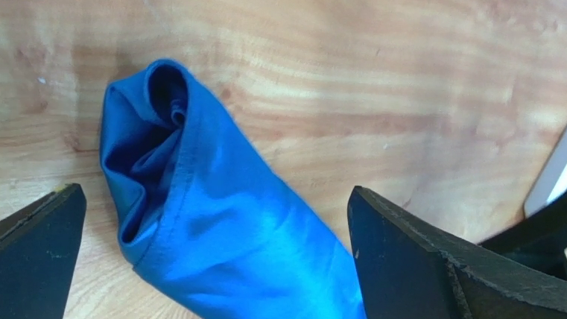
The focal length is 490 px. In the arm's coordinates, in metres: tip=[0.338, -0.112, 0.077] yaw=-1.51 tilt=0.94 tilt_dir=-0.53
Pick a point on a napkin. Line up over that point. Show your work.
Napkin: pixel (227, 223)
Spot straight below the gripper: (173, 183)
Gap right in the image ≈ 0.025 m
Gap up in the image ≈ -0.019 m
Image right, in the arm's axes = (cos(yaw), sin(yaw)) = (cos(-1.51), sin(-1.51)) = (0.061, -0.998)
Image up, in the arm's axes = (-sin(yaw), cos(yaw)) = (0.998, 0.061)
Move = gap right · image right + gap up · image up = 0.025 · (0.061, -0.998) + (-0.019) · (0.998, 0.061) = (-0.017, -0.026) m
Goal = tip + move = (0.338, -0.112) + (-0.017, -0.026) = (0.321, -0.138) m
Distance to move = √((-0.017)² + (-0.026)²) = 0.031 m
Lined up already (within 0.02 m)? 0.031 ≥ 0.02, so no
